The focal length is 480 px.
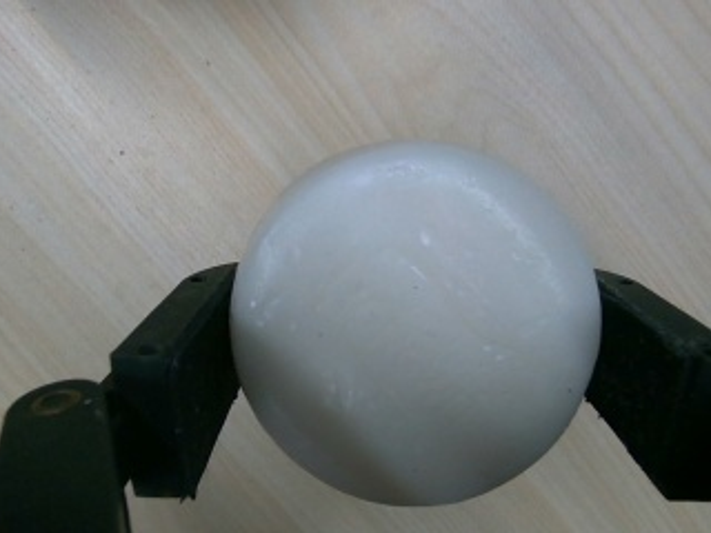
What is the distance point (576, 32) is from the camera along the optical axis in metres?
0.159

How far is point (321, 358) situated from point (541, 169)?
0.123 meters

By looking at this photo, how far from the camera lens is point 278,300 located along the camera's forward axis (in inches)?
3.07

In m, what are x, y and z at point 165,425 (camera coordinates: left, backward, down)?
(0.026, -0.067, 0.022)

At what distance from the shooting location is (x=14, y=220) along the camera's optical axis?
173 mm

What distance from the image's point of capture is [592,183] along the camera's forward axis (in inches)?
6.55

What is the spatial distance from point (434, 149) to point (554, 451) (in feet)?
0.489

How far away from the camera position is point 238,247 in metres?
0.173

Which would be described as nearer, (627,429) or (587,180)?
(627,429)

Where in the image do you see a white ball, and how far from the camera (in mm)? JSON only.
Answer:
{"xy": [416, 323], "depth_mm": 75}

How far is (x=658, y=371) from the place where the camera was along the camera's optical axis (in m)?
0.071

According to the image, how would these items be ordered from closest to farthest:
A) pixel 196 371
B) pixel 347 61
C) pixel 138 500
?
1. pixel 196 371
2. pixel 347 61
3. pixel 138 500

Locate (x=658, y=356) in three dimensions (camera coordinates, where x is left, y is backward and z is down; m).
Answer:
(-0.045, -0.071, 0.013)

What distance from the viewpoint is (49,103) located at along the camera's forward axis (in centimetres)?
16.7

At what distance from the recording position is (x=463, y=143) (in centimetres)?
16.5

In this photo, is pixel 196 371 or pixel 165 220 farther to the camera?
pixel 165 220

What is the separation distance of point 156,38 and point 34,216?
3.00 inches
